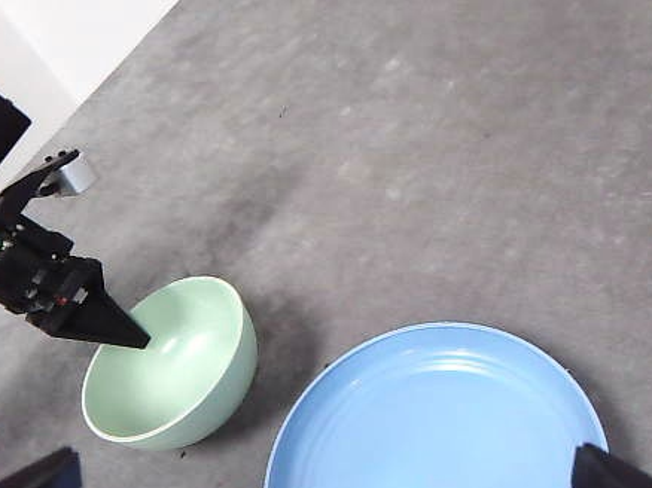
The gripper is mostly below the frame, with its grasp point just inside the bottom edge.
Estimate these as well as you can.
How far in front of the end effector tip, along its axis, is the bowl at [168, 366], in m?
=> 0.363 meters
Looking at the gripper, is the bowl at [168, 366] off to its left or its right?
=> Left
